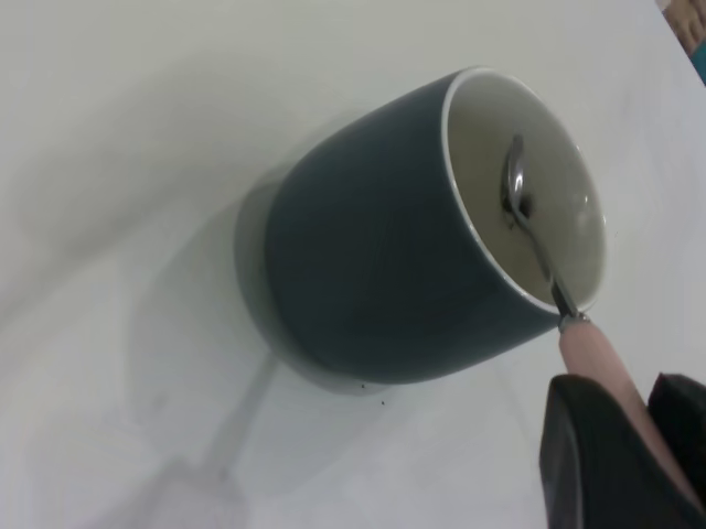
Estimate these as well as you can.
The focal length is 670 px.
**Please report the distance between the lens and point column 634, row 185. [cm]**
47.4 centimeters

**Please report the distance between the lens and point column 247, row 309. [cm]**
22.9 centimeters

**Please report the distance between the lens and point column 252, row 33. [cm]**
27.1 centimeters

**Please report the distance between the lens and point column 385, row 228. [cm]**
18.8 centimeters

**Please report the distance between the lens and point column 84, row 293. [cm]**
19.5 centimeters

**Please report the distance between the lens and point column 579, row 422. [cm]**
10.5 centimeters

